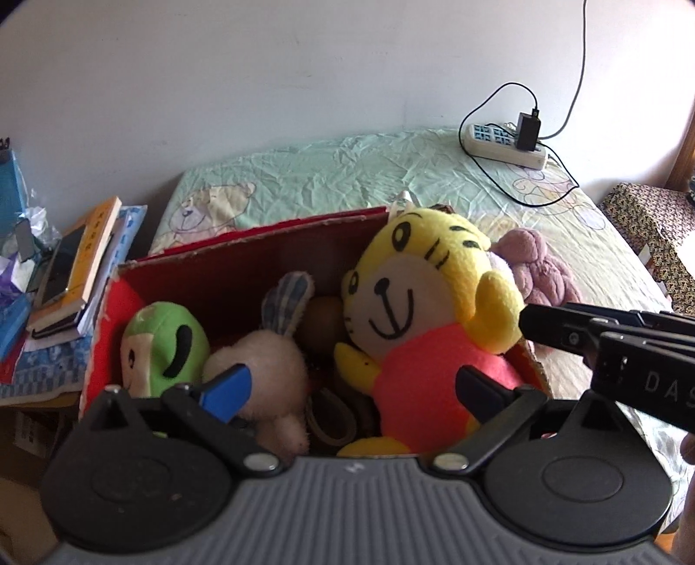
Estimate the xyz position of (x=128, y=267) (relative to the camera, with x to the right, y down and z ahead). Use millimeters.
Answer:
(-193, -18, 222)

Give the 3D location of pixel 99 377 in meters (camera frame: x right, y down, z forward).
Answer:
(-0.185, 0.063, 0.170)

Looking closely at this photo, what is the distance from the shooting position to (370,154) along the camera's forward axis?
55.8 cm

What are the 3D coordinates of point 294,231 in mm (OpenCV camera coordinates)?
(-48, -43, 240)

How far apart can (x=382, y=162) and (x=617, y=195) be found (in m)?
0.845

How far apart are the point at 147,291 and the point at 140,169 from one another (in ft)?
1.568

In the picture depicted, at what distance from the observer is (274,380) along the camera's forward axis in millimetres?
191

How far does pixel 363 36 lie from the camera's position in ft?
1.485

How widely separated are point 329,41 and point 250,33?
0.464 feet

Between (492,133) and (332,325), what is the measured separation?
1.724 ft

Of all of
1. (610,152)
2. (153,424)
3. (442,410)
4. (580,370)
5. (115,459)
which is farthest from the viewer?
(610,152)

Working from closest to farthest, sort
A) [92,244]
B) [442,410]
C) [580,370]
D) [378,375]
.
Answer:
[442,410]
[378,375]
[580,370]
[92,244]

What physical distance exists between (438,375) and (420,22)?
1.998 ft

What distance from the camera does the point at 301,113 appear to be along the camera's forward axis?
0.553m

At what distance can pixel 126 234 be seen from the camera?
478 millimetres

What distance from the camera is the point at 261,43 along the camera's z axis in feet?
1.402

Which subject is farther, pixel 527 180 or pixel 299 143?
pixel 299 143

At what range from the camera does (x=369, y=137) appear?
0.604 metres

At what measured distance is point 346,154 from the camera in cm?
56.1

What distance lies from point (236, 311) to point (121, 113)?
0.528m

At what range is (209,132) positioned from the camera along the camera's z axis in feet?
1.754

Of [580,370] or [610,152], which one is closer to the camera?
[580,370]
